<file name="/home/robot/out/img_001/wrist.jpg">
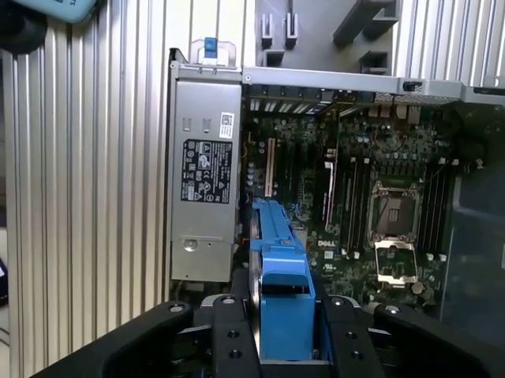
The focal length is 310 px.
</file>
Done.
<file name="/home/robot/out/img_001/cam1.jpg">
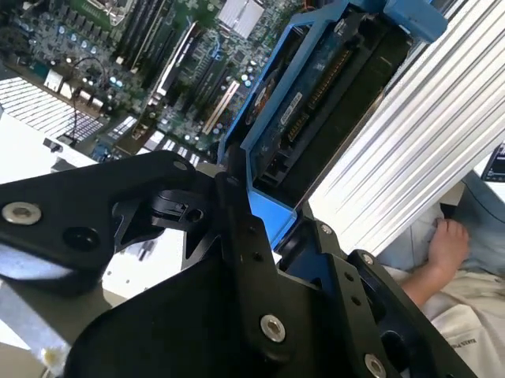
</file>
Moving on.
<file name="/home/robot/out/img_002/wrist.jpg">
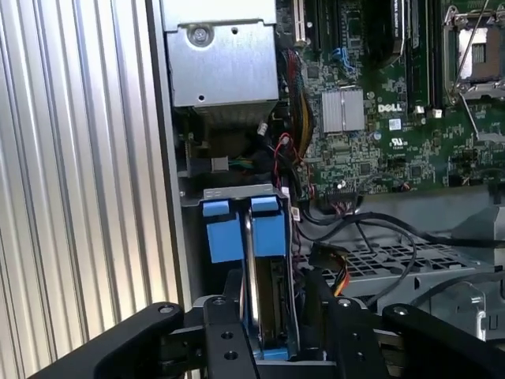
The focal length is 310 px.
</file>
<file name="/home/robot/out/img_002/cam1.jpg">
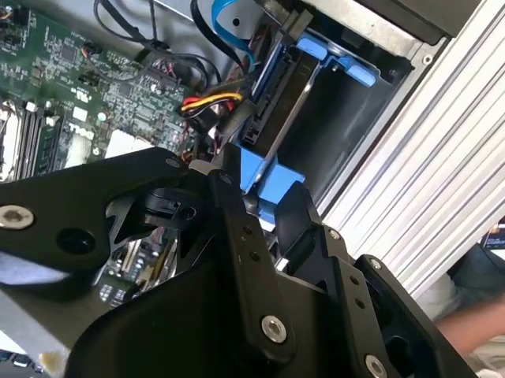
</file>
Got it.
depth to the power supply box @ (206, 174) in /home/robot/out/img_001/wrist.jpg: 320 mm
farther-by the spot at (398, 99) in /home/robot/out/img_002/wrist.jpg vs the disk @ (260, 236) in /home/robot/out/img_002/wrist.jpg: 132 mm
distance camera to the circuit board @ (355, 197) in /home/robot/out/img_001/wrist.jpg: 471 mm
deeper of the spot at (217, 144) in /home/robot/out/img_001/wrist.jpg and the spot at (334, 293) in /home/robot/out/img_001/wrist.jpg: The spot at (334, 293) in /home/robot/out/img_001/wrist.jpg
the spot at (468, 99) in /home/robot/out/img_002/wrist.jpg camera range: 341 mm
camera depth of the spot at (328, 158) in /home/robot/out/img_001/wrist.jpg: 406 mm
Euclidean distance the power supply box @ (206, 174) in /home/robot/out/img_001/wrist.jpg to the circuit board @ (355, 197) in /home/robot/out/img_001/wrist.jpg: 254 mm
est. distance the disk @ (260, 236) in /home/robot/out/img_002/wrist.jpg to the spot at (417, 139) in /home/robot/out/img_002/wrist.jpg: 241 mm
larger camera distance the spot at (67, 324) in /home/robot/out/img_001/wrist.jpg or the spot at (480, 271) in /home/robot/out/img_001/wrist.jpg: The spot at (67, 324) in /home/robot/out/img_001/wrist.jpg
